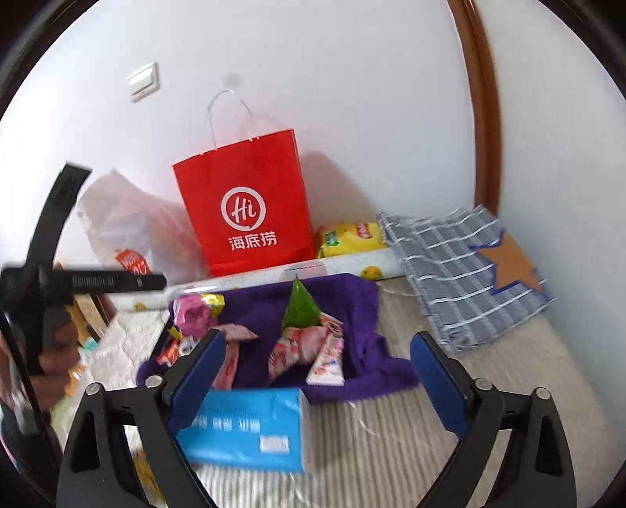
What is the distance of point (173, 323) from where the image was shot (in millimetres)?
361

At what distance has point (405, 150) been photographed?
0.481 meters

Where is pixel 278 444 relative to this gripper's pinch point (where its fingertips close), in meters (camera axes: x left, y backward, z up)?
(0.035, -0.036, -0.118)

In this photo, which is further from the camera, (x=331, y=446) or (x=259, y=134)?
(x=259, y=134)

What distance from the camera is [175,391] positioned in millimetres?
64

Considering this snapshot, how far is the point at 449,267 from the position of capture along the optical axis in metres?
0.372

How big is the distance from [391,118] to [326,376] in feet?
1.673

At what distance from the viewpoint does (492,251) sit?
0.375 meters

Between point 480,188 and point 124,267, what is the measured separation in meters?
0.894

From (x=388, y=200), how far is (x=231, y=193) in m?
0.356

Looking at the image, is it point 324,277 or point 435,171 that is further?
point 435,171

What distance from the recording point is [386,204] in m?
0.548

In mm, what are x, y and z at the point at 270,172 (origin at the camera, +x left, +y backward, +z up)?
(78, -368, 154)

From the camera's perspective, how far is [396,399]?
0.241 m

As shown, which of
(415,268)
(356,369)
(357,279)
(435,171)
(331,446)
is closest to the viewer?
(331,446)

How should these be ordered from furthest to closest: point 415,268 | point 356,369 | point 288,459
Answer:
point 415,268 > point 356,369 > point 288,459

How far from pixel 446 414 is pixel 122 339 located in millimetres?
563

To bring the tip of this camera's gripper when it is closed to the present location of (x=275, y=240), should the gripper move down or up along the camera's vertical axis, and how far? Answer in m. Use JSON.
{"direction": "up", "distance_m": 0.083}

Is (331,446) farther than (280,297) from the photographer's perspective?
No

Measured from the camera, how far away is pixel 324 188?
52.1cm

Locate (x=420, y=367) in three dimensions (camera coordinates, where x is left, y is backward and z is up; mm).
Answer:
(-48, -99, -47)

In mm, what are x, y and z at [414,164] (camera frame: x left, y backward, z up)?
(-225, -499, 239)

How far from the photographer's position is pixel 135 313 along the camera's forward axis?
1.434ft

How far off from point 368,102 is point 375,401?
539mm

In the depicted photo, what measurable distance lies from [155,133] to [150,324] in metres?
0.433

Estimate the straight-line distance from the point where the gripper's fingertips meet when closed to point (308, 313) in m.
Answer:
0.213

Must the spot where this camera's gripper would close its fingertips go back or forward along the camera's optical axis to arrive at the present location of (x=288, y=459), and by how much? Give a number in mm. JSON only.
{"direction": "forward", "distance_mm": 25}
